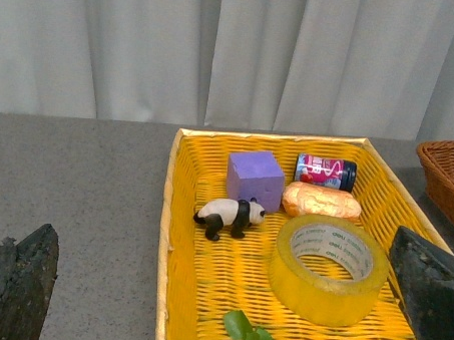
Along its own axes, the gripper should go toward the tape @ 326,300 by five inches to the right and nine inches down.
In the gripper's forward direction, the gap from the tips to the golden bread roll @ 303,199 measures thirteen inches.
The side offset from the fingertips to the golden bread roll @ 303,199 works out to five inches to the right.
